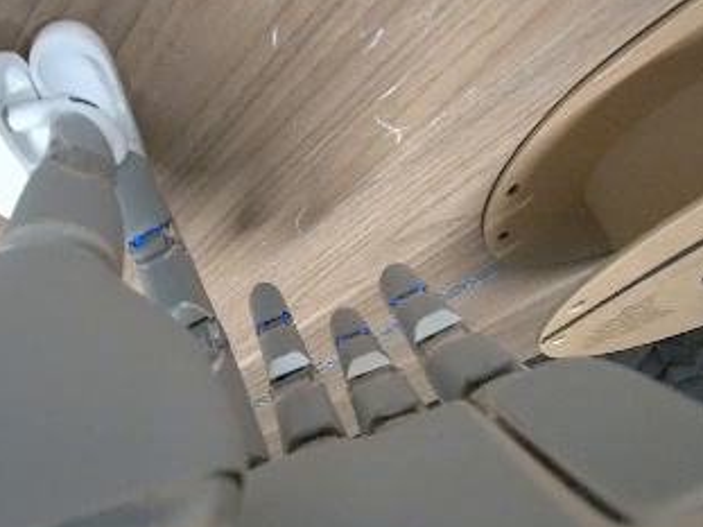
is the point at (267, 247) closer than 7 in to the camera
Return a boolean.
false

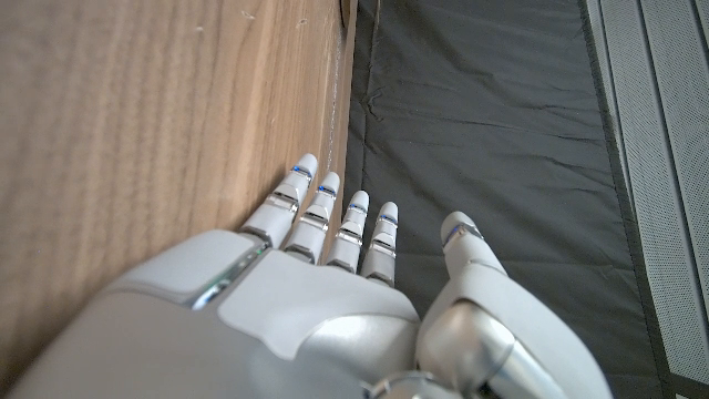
is the point at (506, 234) closer than 10 in to the camera
Return a boolean.
false

